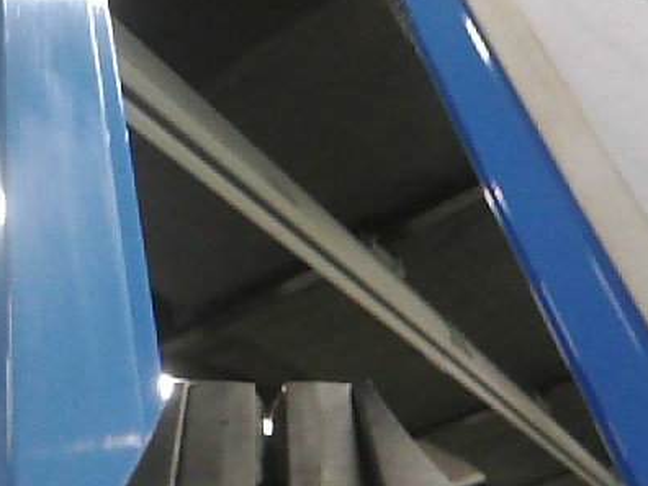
line length the blue-edged white panel @ (547, 303) to the spot at (612, 203) - 3.2 in
the blue-edged white panel @ (547, 303) distance from viewpoint - 22.7 in
depth diff the spot at (441, 33) - the spot at (189, 419) - 22.3 in
Euclidean distance the spot at (467, 59) to the spot at (189, 419) - 23.2 in
the spot at (467, 59) range from camera - 25.6 in
dist the spot at (441, 33) to the spot at (645, 193) - 8.2 in
d(the spot at (468, 38), the spot at (472, 63)) - 0.9 in
